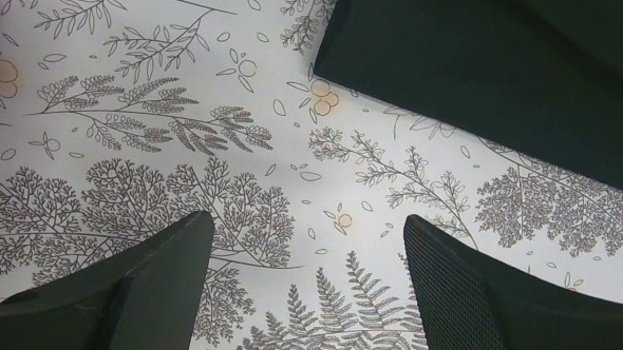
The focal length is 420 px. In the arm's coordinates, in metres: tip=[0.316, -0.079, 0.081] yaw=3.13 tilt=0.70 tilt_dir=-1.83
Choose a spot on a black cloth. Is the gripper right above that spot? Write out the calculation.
Black cloth: at (505, 27)
Going straight down, the gripper lands at: (280, 182)
Gap right in the image ≈ 0.115 m
Gap up in the image ≈ 0.079 m
Image right, in the arm's axes = (cos(yaw), sin(yaw)) = (cos(3.13), sin(3.13)) = (-1.000, 0.012)
Image up, in the arm's axes = (-sin(yaw), cos(yaw)) = (-0.012, -1.000)
Move = gap right × image right + gap up × image up = 0.115 × (-1.000, 0.012) + 0.079 × (-0.012, -1.000) = (-0.116, -0.078) m
New position = tip + move = (0.316, -0.079) + (-0.116, -0.078) = (0.200, -0.157) m
Length of the move = √((-0.116)² + (-0.078)²) = 0.140 m
Lined up (within 0.02 m)? 0.140 ≥ 0.02, so no
